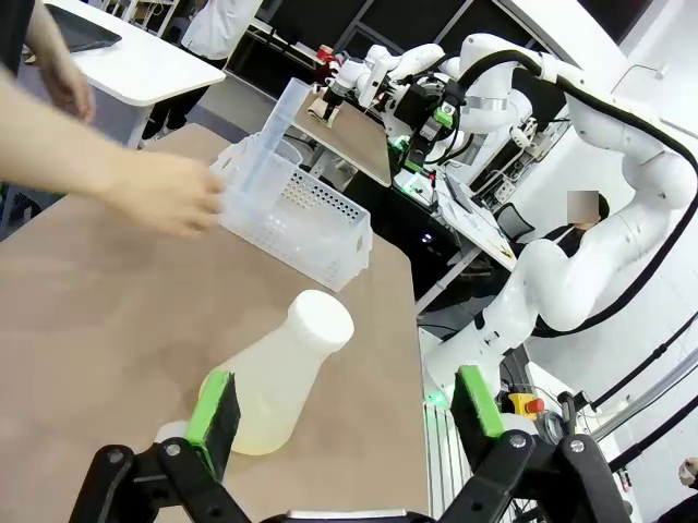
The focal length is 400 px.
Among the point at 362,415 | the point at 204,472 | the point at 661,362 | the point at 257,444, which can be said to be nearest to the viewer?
the point at 204,472

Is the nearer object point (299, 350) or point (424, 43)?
point (299, 350)

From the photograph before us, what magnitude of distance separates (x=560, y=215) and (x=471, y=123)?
3531 millimetres

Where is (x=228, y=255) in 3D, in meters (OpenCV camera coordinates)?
(-0.172, -0.019, 0.553)

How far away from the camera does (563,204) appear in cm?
361.3

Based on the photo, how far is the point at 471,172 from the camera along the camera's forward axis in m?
3.345

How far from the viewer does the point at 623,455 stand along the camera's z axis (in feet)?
1.588

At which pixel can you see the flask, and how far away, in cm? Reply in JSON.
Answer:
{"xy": [279, 371], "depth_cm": 30.1}

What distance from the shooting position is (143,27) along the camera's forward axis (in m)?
2.801

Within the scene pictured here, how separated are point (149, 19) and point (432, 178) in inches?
121.79

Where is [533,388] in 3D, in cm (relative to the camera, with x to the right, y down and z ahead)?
(54.5, 35.2, 103.5)

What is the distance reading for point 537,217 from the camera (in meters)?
3.918

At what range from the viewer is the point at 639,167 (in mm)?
588

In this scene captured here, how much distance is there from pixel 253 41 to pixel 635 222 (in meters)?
4.489

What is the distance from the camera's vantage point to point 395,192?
5.905ft

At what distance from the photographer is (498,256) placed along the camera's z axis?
1917 mm

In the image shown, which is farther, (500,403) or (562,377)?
(562,377)

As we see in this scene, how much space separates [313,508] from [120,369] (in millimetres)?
234
